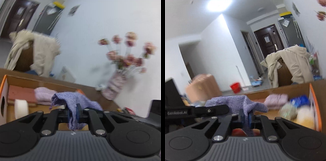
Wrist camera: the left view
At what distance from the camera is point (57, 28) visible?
85.18 inches

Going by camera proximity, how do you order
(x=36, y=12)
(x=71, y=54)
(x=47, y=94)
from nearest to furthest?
(x=47, y=94)
(x=71, y=54)
(x=36, y=12)

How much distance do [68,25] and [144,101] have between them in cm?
190.5

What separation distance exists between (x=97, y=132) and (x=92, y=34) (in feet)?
4.227

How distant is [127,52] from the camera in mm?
760

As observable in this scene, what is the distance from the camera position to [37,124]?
0.223 feet

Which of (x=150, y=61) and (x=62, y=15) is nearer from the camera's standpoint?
(x=150, y=61)

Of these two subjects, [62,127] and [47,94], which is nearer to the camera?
[62,127]

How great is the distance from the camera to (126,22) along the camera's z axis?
769 millimetres

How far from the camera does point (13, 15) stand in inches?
95.52

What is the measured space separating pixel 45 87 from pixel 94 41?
972 mm

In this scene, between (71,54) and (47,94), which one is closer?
(47,94)

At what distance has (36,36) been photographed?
0.791 m

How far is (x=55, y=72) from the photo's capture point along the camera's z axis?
169.1 cm

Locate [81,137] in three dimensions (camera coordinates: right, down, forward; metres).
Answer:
(0.001, 0.037, 0.052)

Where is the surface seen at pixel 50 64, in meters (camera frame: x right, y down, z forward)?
(-0.327, -0.171, 0.968)

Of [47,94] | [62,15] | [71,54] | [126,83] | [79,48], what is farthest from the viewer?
[62,15]

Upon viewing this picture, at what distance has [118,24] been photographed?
2.783 feet

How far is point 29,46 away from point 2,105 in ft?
2.654

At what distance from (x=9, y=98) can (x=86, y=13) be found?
5.656 ft

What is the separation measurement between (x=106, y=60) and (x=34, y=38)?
2.560 feet

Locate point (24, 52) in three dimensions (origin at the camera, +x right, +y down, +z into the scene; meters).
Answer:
(-0.556, -0.283, 0.771)

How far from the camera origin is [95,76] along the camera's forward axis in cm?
101.0
